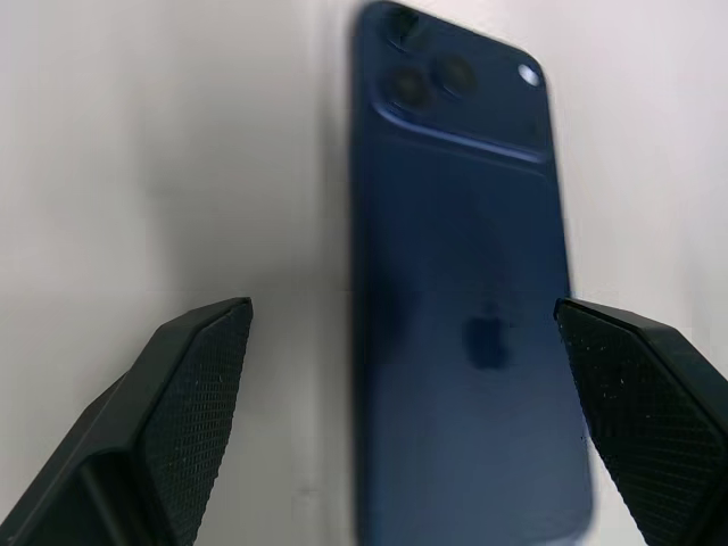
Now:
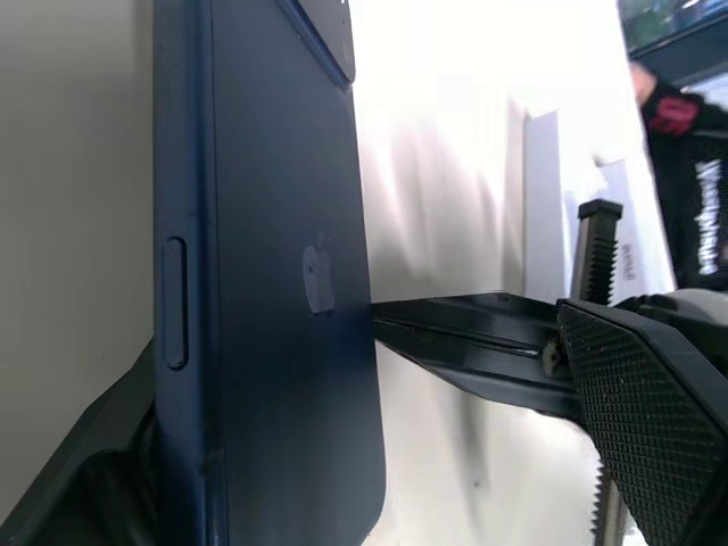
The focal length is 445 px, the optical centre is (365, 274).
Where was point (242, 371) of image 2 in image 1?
on the gripper
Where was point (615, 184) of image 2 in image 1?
out of view
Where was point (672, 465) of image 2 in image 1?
on the gripper
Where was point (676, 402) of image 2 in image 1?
on the gripper
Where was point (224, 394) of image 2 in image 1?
on the gripper
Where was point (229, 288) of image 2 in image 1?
on the gripper
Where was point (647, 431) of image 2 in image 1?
on the gripper
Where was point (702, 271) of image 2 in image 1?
out of view
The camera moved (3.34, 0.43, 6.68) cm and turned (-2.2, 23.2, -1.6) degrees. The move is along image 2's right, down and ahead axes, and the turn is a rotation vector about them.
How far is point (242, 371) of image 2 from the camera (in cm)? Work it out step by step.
Match in image 1: it moves with the camera, so can't triangulate
Depth by eye ≈ 6.7 cm
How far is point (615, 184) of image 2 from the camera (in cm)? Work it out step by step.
Match in image 1: out of view, so can't triangulate
Depth by eye ≈ 37.3 cm
